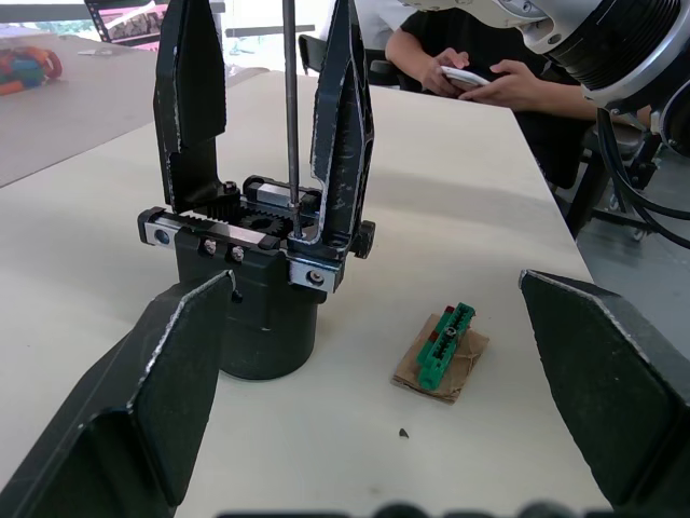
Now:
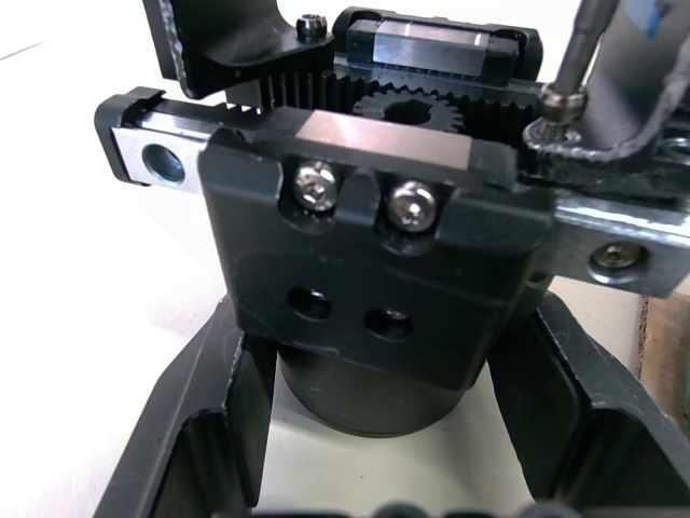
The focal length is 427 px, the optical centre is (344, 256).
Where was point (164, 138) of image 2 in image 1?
[163, 227]
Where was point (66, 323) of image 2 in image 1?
[91, 323]
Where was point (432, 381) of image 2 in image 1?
[260, 322]
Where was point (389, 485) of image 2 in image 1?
[258, 400]
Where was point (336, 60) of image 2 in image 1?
[241, 199]
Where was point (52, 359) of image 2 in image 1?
[83, 341]
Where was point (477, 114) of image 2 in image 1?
[289, 223]
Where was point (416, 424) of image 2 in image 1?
[275, 370]
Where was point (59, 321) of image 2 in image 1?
[87, 322]
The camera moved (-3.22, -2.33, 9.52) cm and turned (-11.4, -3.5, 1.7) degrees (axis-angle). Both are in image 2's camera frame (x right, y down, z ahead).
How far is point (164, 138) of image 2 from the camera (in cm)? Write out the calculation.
In image 1: (163, 227)
Lens distortion: small
Corrected for the turn = (163, 227) rotated by (11.4, 3.5, -1.7) degrees = (186, 146)
Disparity in x = 186 - 164 = 22 px
Pixels from centre = 186 - 344 = -158 px
Depth = (focal length * move right - pixels from centre * move ahead) / disparity = (427 * (-3.22) - (-158) * 9.52) / 22 = (-1374.94 - (-1504.16)) / 22 = 129.22 / 22 = 5.9 cm
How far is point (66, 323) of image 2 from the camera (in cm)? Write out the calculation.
In image 1: (91, 323)
Lens distortion: small
Corrected for the turn = (91, 323) rotated by (11.4, 3.5, -1.7) degrees = (129, 243)
Disparity in y = 243 - 323 = -80 px
Pixels from centre = 243 - 256 = -13 px
Depth = (focal length * move down - pixels from centre * move ahead) / disparity = (427 * (-2.33) - (-13) * 9.52) / (-80) = (-994.91 - (-123.76)) / (-80) = -871.15 / (-80) = 10.9 cm
